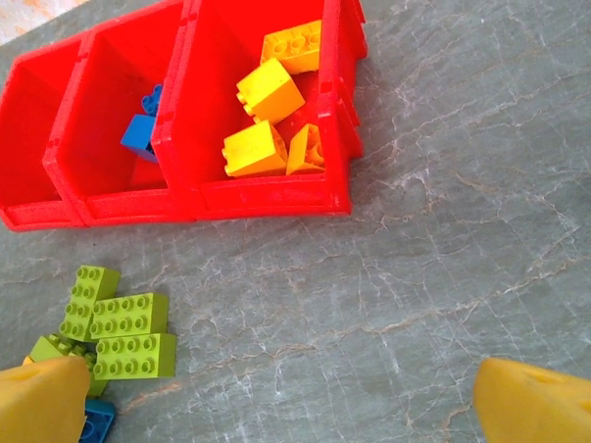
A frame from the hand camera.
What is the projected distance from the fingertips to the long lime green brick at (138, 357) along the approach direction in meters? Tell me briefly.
0.148 meters more.
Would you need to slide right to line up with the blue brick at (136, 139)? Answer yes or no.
No.
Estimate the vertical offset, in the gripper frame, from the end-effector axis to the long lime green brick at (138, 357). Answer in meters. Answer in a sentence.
Move the gripper 0.137 meters down.
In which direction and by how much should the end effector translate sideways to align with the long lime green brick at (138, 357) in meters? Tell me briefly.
Something like 0.107 meters left.
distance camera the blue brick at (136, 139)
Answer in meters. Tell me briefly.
0.340 meters, roughly.
